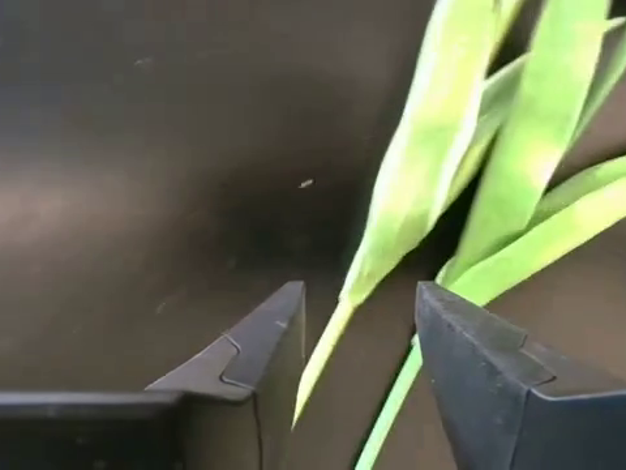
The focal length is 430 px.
Question: Relative to the gripper, where exactly is the leaves near (437, 196): left/right, above/below, ahead/behind? I need it in mm.
Answer: Right by 15 mm, up by 28 mm, forward by 3 mm.

